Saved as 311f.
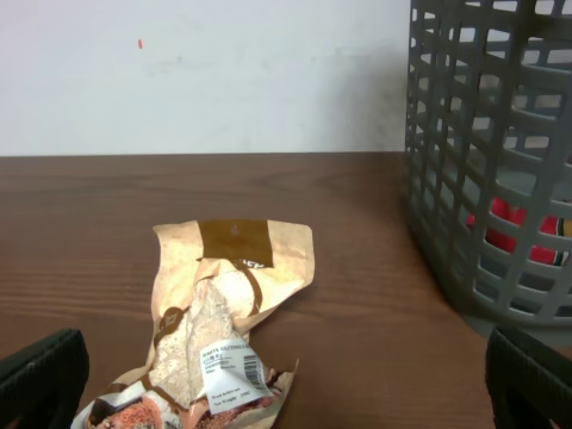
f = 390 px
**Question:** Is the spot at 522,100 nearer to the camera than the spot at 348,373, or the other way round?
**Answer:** spot at 522,100

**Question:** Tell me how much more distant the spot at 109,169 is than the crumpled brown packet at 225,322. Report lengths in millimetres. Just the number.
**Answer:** 313

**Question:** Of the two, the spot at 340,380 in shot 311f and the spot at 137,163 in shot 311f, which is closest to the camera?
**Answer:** spot at 340,380 in shot 311f

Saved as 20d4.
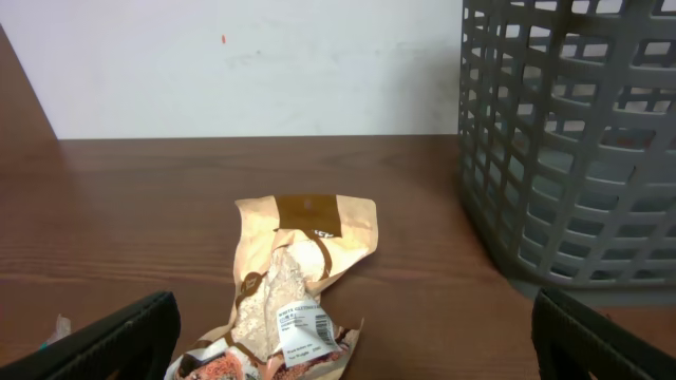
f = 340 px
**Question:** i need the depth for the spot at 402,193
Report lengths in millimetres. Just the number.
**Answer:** 456

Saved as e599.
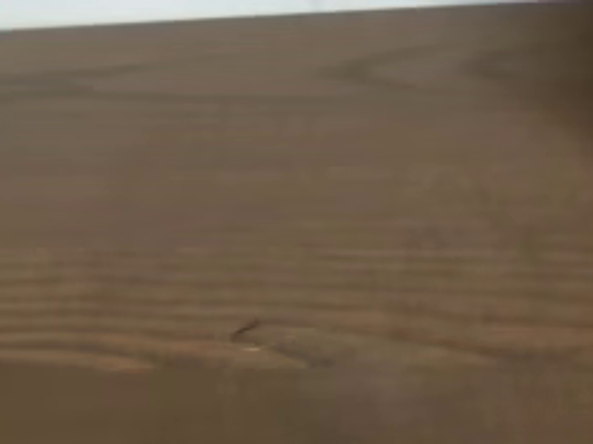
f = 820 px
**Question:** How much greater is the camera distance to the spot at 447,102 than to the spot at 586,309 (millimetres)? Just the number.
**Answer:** 148

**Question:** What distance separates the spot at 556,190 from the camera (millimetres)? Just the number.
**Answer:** 405

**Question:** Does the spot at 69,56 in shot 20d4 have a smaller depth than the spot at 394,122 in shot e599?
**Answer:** no

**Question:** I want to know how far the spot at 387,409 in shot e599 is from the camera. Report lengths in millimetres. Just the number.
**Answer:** 309

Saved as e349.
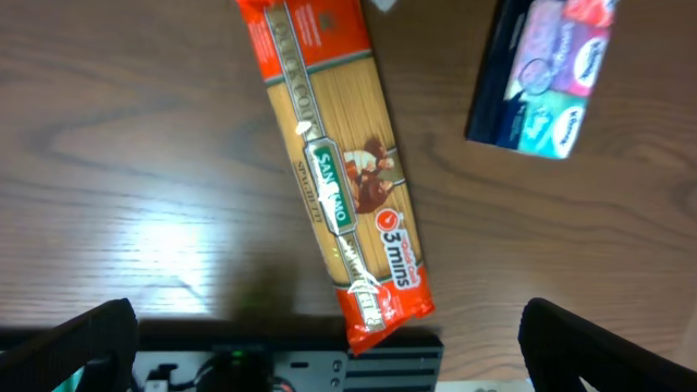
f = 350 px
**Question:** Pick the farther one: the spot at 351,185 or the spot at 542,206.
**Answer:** spot at 542,206

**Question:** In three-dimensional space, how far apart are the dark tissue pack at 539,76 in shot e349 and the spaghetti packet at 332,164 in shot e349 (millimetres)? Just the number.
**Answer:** 172

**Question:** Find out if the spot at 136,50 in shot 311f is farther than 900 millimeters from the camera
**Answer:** no

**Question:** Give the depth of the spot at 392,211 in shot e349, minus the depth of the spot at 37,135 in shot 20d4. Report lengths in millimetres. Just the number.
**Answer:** -321

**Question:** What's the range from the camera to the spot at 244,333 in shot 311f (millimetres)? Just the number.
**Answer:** 294

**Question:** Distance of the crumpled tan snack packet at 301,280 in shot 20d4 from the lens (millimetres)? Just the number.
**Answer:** 277

